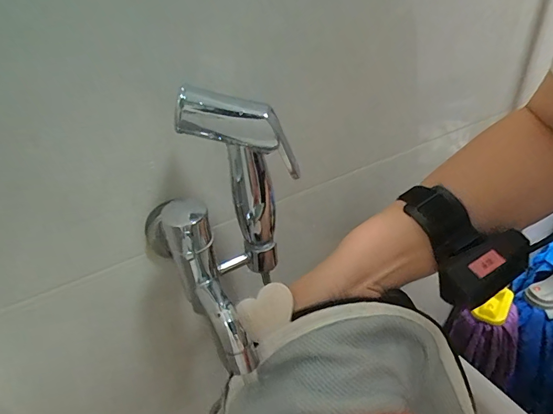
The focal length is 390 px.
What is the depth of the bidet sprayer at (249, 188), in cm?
27.7
